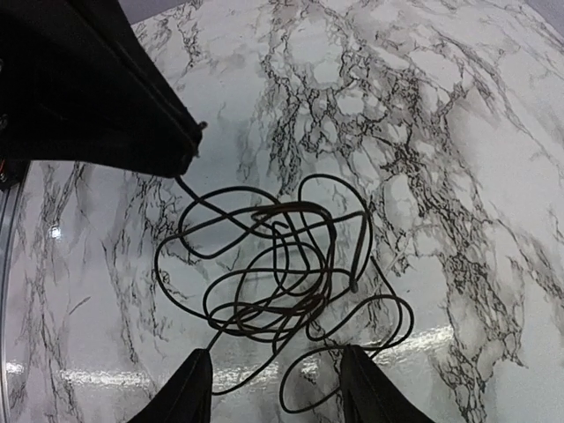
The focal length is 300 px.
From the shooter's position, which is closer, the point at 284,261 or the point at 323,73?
the point at 284,261

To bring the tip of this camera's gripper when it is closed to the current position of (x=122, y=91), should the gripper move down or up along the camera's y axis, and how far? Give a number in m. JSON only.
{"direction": "up", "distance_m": 0.080}

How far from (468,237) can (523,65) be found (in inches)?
8.47

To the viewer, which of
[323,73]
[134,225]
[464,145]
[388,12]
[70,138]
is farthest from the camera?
[388,12]

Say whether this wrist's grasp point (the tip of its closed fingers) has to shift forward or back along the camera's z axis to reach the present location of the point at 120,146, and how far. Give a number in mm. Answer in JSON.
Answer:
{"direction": "back", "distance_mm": 19}

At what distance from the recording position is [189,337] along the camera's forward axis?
6.90 inches

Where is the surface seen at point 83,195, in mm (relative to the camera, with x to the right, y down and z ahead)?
(-179, -13, 245)

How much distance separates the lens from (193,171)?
0.746 ft

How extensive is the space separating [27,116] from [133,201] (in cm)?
16.1

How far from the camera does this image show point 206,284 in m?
0.19

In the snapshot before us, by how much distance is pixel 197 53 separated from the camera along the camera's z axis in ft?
0.98

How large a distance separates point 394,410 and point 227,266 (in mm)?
147

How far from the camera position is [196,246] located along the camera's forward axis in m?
0.20

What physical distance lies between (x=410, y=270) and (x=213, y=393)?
5.51 inches

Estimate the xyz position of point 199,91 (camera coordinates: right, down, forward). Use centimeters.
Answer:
(-7.1, -11.1, 26.7)

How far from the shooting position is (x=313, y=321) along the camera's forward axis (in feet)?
0.55

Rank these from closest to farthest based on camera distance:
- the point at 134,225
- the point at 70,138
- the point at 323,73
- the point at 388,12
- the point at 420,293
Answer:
the point at 70,138, the point at 420,293, the point at 134,225, the point at 323,73, the point at 388,12

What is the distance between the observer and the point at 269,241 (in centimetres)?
19.2

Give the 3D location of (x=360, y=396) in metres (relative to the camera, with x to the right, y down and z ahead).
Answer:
(0.026, 0.056, 0.077)

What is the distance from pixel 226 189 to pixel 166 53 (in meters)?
0.22

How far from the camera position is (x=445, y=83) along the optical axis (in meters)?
0.22

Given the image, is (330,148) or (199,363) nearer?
(199,363)

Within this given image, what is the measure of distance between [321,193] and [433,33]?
0.22 m

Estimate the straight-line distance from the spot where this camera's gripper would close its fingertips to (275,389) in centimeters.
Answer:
8.0

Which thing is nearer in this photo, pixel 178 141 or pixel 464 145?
pixel 178 141

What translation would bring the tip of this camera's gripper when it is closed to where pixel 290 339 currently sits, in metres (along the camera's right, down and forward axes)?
(0.008, 0.024, 0.071)

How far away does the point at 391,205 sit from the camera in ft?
0.61
